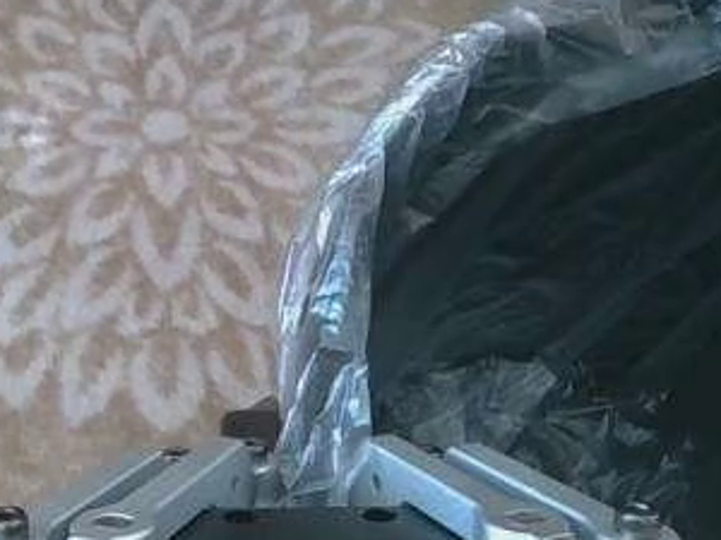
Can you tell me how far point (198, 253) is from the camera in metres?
0.579

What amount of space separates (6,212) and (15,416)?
0.141 m

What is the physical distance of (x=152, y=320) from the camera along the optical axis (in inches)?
21.55

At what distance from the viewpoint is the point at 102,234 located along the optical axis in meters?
0.575

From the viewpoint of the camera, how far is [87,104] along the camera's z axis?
2.080 ft

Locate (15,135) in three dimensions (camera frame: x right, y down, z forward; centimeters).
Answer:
(-23.0, -9.0, 60.7)

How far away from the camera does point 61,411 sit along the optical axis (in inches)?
19.90

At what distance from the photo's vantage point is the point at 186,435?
0.515m

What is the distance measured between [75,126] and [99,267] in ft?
0.389

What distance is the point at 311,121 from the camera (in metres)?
0.658

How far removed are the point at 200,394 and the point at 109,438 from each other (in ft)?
0.182

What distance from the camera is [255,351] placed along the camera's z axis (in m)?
0.549

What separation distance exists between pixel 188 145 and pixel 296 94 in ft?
0.301

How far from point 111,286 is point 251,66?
213 millimetres

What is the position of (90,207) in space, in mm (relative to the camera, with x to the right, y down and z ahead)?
(-172, -39, 586)

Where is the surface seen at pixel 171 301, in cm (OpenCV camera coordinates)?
(-11.2, 1.9, 55.7)

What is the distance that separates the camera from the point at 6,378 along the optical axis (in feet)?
1.675
